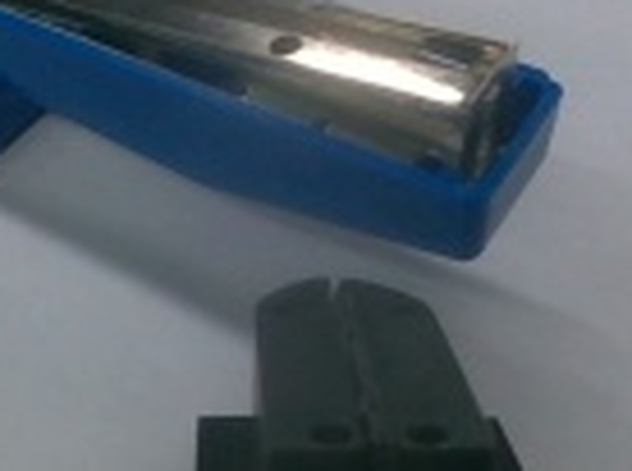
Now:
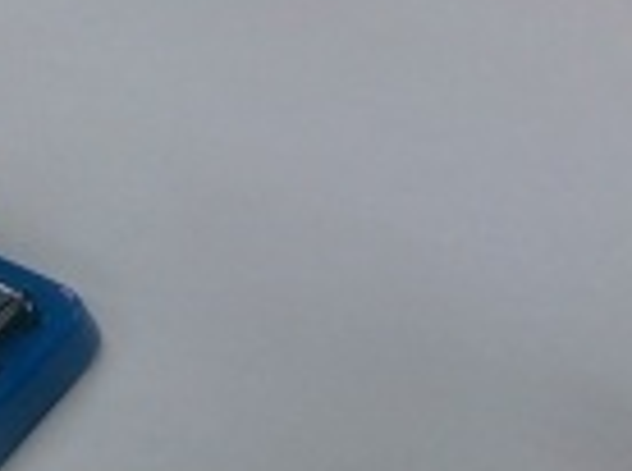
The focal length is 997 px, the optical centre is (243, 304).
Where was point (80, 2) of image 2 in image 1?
out of view
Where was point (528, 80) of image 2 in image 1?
out of view
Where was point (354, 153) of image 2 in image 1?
out of view
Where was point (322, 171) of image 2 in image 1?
out of view
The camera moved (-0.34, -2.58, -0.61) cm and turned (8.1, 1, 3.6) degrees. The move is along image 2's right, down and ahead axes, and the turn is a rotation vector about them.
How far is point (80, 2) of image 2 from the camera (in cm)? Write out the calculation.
Match in image 1: out of view, so can't triangulate
Estimated depth ≈ 29.1 cm
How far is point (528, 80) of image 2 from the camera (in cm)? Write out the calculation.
Match in image 1: out of view, so can't triangulate
Estimated depth ≈ 24.7 cm
